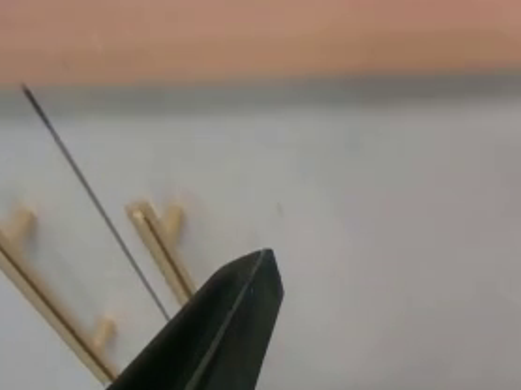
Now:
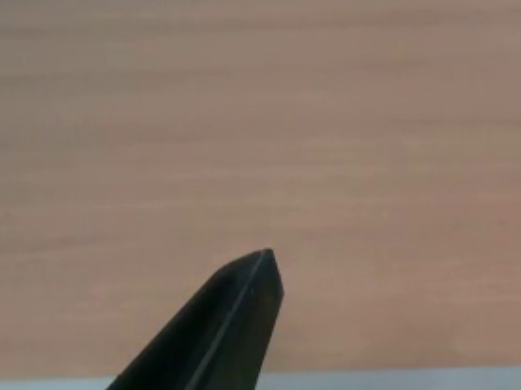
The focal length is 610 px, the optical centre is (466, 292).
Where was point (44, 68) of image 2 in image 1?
out of view
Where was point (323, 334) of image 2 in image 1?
[227, 1]
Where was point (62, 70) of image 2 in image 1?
out of view
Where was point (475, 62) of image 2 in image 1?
out of view
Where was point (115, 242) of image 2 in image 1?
out of view
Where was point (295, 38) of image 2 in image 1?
out of view
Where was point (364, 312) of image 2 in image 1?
out of view
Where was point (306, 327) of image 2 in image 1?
out of view
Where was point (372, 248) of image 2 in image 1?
out of view
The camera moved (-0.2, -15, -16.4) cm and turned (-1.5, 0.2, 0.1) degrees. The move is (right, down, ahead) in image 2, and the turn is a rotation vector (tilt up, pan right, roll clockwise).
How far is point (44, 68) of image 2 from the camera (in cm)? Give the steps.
Same point in image 1: out of view, so can't triangulate
Depth by eye ≈ 62.0 cm
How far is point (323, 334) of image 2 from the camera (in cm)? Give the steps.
Same point in image 1: (227, 1)
Lens distortion: small
Without the rotation = (227, 1) rotated by (1.5, -0.2, -0.1) degrees = (221, -19)
Shift in y = -19 - 334 = -353 px
Pixels from centre = -19 - 292 = -311 px
Depth = (focal length * move down - pixels from centre * move ahead) / shift = (610 * (-15) - (-311) * (-16.4)) / (-353) = (-9150 - 5100.4) / (-353) = -14250.4 / (-353) = 40.4 cm
